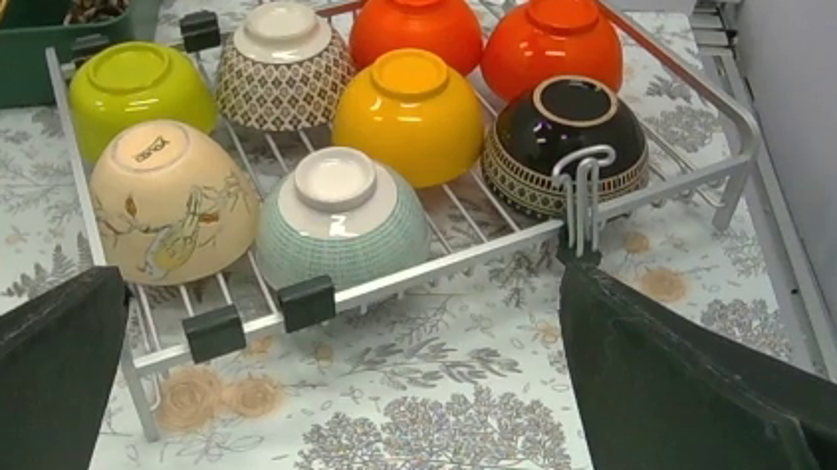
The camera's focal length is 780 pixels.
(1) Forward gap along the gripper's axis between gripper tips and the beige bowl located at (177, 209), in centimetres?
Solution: Along the tool axis, the beige bowl located at (177, 209) sits beyond the tool tip by 20.3 cm.
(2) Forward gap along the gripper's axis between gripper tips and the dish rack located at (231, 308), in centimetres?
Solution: Along the tool axis, the dish rack located at (231, 308) sits beyond the tool tip by 13.2 cm.
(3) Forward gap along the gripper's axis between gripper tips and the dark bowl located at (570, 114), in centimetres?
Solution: Along the tool axis, the dark bowl located at (570, 114) sits beyond the tool tip by 26.8 cm.
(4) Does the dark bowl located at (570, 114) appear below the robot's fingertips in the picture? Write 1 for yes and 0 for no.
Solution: 0.
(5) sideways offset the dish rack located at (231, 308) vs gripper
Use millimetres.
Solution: The lateral offset of the dish rack located at (231, 308) from the gripper fingertips is 61 mm to the left.
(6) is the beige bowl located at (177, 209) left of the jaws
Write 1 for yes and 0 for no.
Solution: 1
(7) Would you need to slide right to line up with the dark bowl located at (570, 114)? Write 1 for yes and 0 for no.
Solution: 1
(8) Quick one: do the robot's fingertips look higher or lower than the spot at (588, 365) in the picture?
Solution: The robot's fingertips are higher in the picture.
